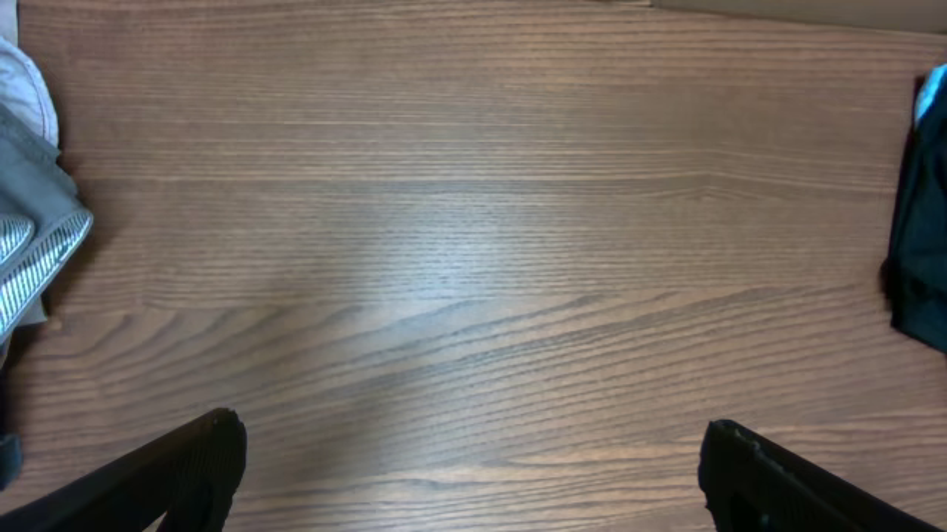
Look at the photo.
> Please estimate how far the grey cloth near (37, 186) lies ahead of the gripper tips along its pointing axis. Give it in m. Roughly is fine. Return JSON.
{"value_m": 0.17}
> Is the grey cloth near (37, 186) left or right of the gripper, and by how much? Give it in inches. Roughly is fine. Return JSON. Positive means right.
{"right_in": -9}
